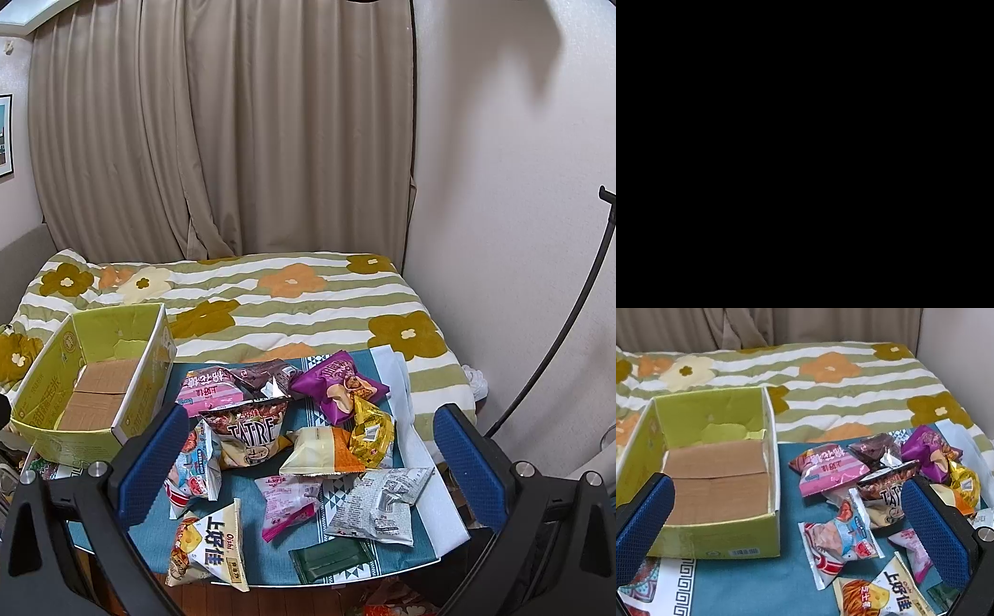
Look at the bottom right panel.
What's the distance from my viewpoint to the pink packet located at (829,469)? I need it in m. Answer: 0.426 meters.
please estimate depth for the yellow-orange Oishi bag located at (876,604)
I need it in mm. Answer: 264 millimeters.
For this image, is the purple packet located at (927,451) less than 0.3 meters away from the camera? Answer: No.
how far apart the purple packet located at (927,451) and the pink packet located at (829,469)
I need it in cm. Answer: 17.7 centimeters.
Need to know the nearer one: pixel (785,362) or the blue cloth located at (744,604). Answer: The blue cloth located at (744,604).
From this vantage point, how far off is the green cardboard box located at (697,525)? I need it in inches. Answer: 11.8 inches.
